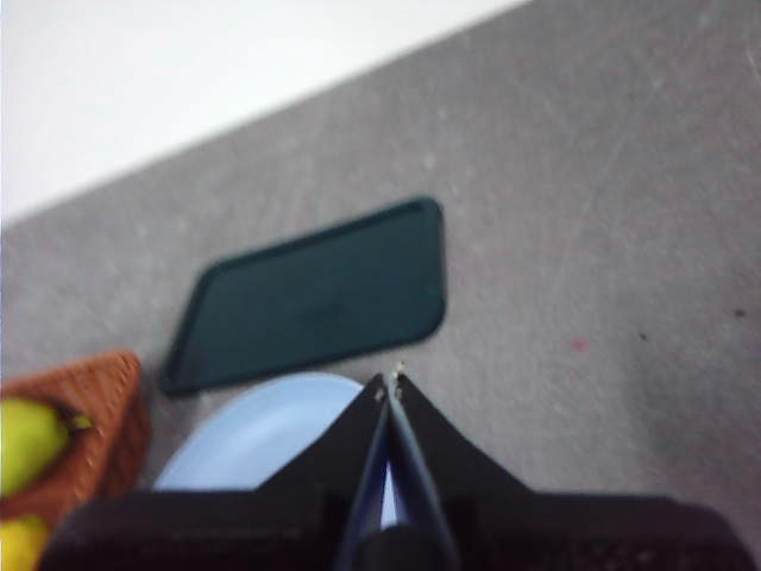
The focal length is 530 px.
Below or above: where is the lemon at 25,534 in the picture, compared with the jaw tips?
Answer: Below
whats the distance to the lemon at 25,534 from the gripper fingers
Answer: Approx. 14.8 inches
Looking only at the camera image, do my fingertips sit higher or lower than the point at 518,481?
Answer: Higher
